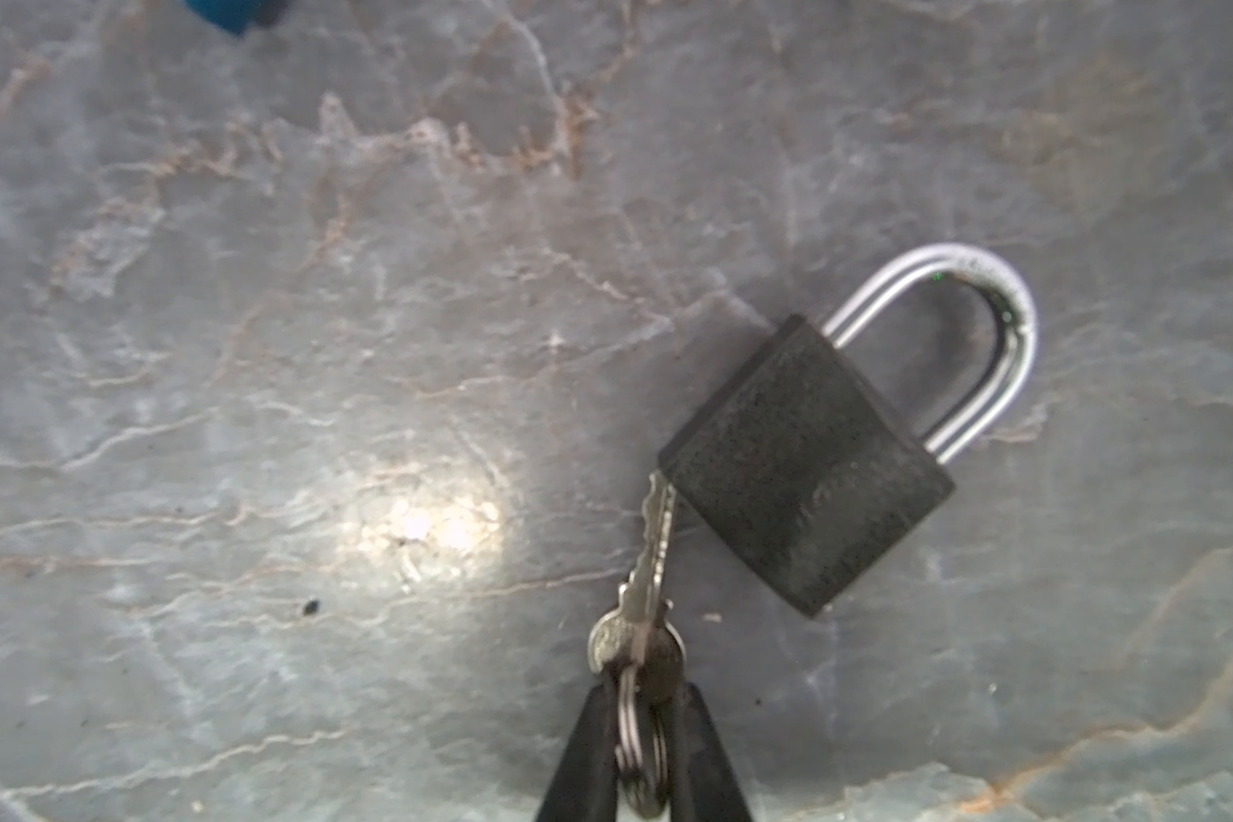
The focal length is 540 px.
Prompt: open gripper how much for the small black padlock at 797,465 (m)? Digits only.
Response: 0.032

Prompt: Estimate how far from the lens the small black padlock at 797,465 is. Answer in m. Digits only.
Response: 0.074

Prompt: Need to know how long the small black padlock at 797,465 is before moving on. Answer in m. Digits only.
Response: 0.050

